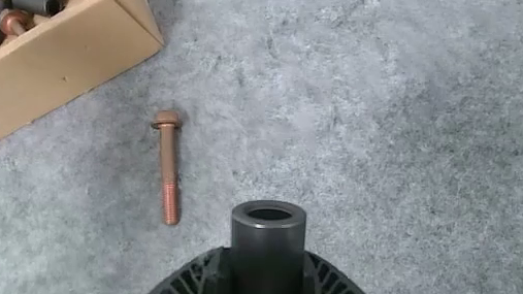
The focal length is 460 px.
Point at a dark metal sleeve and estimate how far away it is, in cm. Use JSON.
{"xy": [266, 255], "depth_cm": 12.2}
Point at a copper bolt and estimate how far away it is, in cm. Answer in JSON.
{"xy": [168, 121], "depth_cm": 30.3}
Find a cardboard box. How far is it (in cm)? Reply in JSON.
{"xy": [7, 85], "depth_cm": 29.9}
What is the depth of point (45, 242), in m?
0.322
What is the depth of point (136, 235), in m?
0.308
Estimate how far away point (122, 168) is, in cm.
32.0
